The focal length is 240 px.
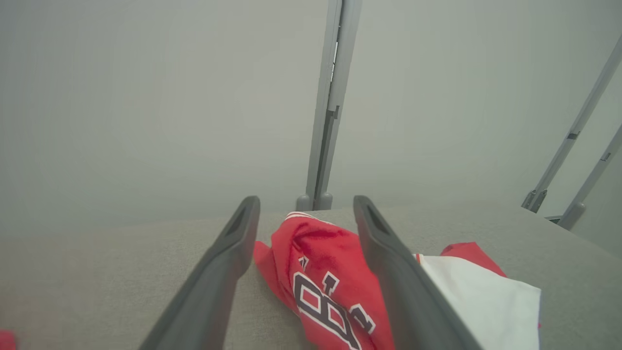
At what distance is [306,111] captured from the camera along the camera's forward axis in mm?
583

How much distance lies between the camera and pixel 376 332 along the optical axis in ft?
0.545

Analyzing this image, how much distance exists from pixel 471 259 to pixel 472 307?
0.217 feet

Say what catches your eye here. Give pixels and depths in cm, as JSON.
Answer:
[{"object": "garment", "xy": [320, 271], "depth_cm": 18.6}]

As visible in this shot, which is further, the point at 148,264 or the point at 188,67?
the point at 188,67

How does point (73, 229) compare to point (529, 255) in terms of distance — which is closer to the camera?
point (529, 255)

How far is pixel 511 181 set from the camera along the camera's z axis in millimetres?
896

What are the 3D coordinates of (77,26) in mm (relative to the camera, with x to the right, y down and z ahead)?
(-412, -283, 390)

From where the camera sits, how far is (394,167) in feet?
2.423

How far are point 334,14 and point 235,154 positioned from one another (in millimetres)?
384

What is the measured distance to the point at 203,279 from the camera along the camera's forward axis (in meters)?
0.064

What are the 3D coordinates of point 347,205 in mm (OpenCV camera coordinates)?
(117, 64, 765)

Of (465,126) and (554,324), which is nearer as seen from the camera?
(554,324)

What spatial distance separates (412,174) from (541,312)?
1.797 ft

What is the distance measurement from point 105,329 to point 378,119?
0.653m

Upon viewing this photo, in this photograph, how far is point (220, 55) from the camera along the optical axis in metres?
0.479

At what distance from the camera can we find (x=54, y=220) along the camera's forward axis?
0.535 metres

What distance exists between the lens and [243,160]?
597 millimetres
